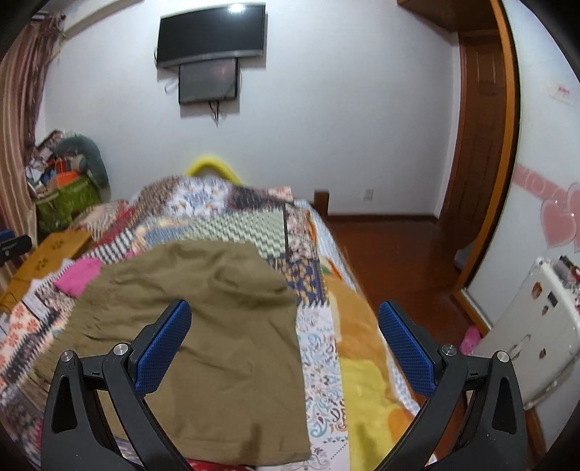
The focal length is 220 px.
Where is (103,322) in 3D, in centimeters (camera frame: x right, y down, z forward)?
(-27.0, 12.5, 23.5)

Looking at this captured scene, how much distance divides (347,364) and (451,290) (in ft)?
4.301

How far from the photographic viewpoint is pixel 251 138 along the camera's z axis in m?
1.418

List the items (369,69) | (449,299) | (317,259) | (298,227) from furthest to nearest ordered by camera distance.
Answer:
(369,69), (449,299), (298,227), (317,259)

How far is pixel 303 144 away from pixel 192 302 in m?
1.433

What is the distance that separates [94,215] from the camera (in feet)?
2.779

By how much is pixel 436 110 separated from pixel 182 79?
2.030 meters

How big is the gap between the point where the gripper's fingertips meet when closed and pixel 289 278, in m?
0.296

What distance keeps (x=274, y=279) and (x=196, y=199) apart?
49.2cm

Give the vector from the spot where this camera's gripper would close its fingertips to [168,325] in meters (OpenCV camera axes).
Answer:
(-0.051, 0.001, -0.047)

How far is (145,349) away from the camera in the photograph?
6.5 centimetres

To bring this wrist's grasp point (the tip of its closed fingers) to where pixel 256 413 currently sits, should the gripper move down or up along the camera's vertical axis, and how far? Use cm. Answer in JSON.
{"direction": "down", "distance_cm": 16.0}

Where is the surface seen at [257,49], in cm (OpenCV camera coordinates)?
(-16.5, -121.0, 102.9)

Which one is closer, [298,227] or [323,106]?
[298,227]

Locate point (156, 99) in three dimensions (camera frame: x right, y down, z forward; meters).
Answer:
(-0.892, -0.980, 1.147)

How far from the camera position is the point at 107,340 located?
20.6 cm

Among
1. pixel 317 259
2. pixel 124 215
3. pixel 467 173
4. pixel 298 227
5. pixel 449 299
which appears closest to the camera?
pixel 317 259

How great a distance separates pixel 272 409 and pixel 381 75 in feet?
6.295

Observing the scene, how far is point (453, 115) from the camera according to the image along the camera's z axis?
139.3cm

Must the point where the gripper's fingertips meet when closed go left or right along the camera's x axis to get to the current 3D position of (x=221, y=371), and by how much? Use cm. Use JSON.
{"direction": "left", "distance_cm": 7.9}

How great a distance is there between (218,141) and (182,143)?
263 millimetres

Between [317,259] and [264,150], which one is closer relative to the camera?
[317,259]

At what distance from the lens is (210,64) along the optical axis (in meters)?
1.036

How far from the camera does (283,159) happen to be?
1.525 m

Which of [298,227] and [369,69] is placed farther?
[369,69]

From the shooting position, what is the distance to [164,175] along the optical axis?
1.442 meters

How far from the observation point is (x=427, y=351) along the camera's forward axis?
0.064 meters
